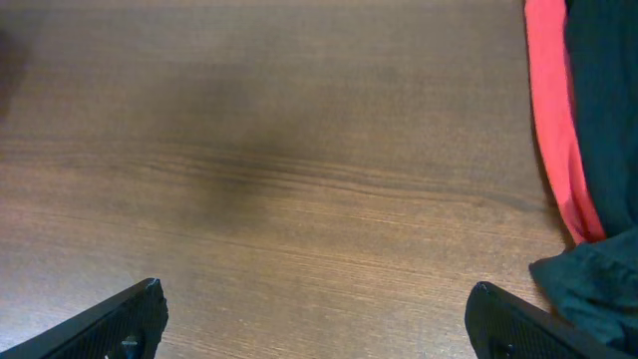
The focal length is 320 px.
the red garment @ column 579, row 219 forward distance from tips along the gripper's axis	18 centimetres.
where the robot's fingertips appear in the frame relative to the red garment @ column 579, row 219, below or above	Below.
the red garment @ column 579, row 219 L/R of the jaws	Right.
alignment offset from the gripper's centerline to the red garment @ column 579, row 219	Right by 24 centimetres / down by 9 centimetres.
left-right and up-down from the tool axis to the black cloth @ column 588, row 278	Right by 23 centimetres / down by 12 centimetres.
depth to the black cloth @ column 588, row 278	27 centimetres.
